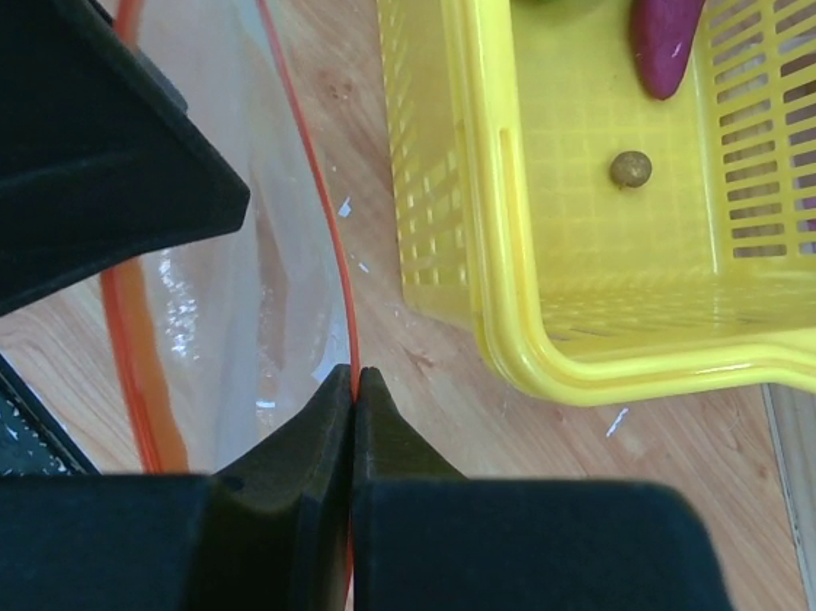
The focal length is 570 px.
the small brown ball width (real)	1.1 inches
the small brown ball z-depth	15.6 inches
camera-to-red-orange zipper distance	15.0 inches
